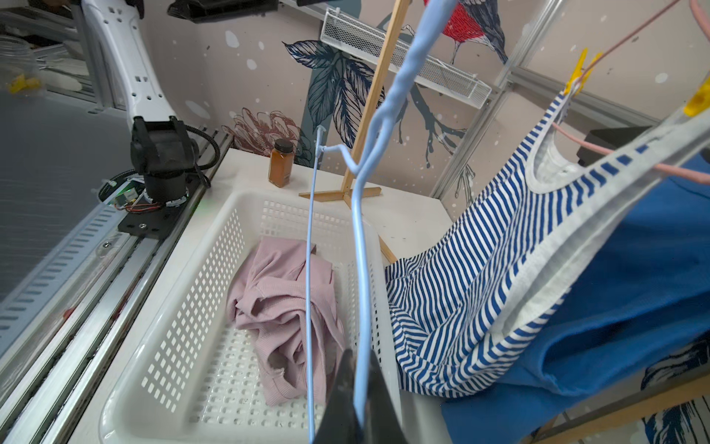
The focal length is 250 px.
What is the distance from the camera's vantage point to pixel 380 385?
0.075 m

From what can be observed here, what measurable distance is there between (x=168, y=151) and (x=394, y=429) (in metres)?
0.492

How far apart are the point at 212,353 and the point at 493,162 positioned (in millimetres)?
822

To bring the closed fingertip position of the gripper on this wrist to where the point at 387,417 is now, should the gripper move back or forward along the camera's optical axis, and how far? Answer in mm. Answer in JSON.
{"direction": "back", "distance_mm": 31}

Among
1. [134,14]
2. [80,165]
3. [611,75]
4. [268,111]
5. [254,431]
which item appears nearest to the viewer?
[254,431]

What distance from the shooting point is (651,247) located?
0.658 ft

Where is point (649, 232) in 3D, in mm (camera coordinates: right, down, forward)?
(248, 10, 210)

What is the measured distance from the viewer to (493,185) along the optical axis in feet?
1.395

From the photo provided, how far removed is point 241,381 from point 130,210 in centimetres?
34.7

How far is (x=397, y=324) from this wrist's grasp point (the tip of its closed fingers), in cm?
28.0

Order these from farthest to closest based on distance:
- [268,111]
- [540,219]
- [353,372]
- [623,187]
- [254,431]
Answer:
[268,111]
[254,431]
[540,219]
[623,187]
[353,372]

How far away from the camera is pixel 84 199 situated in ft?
1.426

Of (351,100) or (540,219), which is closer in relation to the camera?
(540,219)

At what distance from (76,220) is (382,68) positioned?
0.600m

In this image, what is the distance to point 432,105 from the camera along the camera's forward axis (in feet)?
2.523

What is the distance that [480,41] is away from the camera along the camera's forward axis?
0.678 meters

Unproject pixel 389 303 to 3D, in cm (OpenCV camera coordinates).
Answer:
(6.1, 14.0, 44.4)

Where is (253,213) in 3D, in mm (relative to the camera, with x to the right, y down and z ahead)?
(-187, -10, 455)

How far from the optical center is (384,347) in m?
0.318

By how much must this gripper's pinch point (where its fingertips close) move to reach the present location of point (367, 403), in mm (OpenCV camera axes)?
(3, -2, -24)

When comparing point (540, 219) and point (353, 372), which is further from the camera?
point (540, 219)

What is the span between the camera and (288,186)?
0.661 meters

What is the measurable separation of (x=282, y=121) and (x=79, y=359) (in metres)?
0.630

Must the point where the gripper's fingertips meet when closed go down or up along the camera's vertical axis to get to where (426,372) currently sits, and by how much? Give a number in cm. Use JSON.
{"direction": "down", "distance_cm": 11.2}

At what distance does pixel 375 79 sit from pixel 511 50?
18.10 inches

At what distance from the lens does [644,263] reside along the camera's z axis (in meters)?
0.200

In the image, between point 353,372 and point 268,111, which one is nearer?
point 353,372
